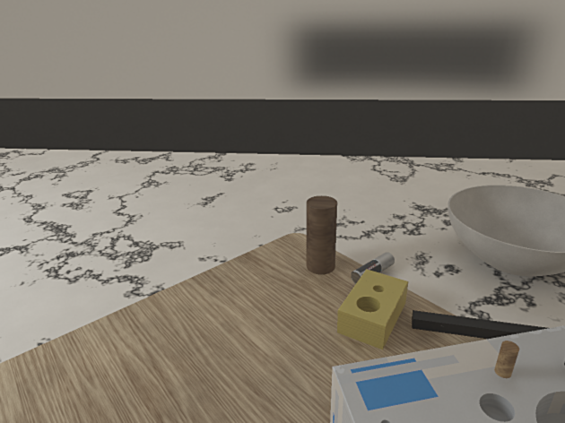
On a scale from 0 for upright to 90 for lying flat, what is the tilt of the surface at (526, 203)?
About 27°
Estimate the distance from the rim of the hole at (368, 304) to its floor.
About 0.5 inches
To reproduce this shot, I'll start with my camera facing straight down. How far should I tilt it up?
About 63°
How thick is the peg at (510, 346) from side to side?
About 0.3 inches
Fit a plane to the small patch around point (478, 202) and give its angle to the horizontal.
About 61°
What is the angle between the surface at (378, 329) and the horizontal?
About 89°
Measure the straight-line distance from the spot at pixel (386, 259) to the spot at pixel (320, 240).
About 2.8 inches
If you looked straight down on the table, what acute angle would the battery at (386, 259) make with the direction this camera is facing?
About 51°
